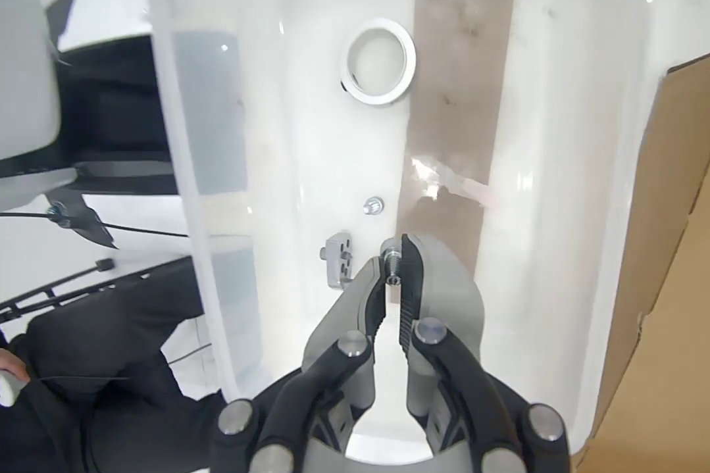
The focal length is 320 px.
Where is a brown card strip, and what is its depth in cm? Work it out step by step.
Location: (462, 24)
Endpoints: (409, 122), (496, 129)
Apparent size = √((496 − 409)² + (129 − 122)²) = 87 px
Actual size ≈ 5.5 cm
Distance = focal length × actual size ÷ apparent size = 320 × 5.5 ÷ 87 = 20.2 cm
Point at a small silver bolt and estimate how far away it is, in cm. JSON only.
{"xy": [375, 204], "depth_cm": 22.5}
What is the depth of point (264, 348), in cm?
28.2
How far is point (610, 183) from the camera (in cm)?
19.8
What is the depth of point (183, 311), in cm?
71.9
